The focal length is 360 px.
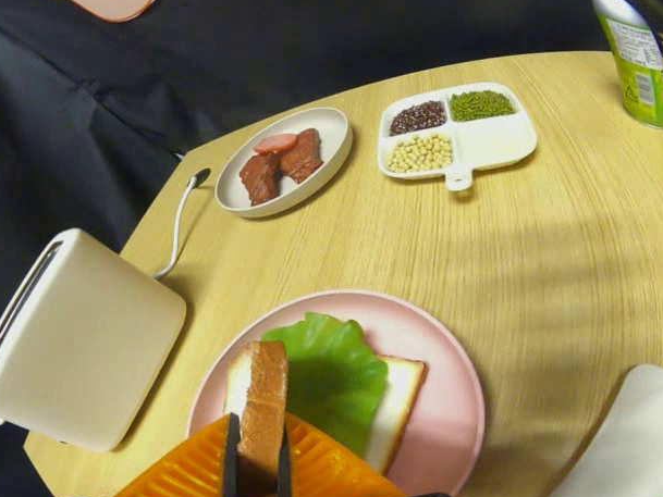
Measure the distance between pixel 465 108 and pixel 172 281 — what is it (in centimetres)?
43.1

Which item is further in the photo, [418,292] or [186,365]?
[186,365]

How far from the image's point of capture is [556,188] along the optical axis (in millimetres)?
247

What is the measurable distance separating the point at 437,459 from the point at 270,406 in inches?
4.42

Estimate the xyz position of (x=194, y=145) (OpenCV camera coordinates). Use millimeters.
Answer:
(-411, -380, 1016)

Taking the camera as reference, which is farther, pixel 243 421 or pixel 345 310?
pixel 345 310

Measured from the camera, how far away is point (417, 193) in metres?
0.33

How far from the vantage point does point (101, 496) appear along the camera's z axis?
229mm

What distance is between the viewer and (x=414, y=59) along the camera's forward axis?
55.4cm

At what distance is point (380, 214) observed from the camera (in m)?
0.33

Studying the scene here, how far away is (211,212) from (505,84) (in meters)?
0.46

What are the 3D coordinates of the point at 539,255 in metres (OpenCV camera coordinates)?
(0.150, 0.002, 0.225)

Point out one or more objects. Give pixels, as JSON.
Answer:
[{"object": "green bottle", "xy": [635, 58]}]

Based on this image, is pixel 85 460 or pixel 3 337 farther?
pixel 85 460

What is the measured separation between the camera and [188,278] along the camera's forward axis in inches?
16.45

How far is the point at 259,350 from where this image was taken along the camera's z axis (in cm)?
14.2

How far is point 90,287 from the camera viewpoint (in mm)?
258

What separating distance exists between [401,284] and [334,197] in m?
0.15
